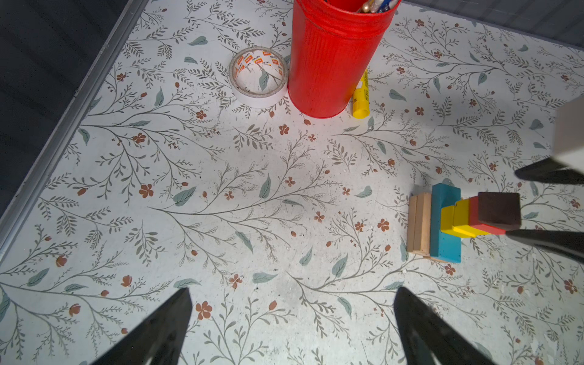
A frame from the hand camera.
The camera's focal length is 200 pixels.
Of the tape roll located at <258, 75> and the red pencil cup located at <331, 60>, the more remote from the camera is the tape roll.
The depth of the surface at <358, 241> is 28.5 centimetres.
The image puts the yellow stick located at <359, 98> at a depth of 32.0 centimetres.
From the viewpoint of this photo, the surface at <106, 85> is 31.3 centimetres away.
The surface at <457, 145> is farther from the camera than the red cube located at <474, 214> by 12.7 centimetres.
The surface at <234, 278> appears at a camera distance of 25.9 centimetres.
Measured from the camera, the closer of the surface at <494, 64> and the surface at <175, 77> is the surface at <175, 77>.
